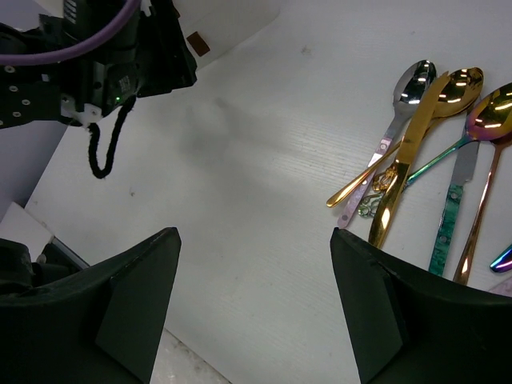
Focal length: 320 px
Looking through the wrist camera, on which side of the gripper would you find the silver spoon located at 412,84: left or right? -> Right
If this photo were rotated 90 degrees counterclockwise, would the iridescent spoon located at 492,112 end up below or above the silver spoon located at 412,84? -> Above
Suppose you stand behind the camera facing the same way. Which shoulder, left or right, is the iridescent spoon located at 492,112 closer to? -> Right
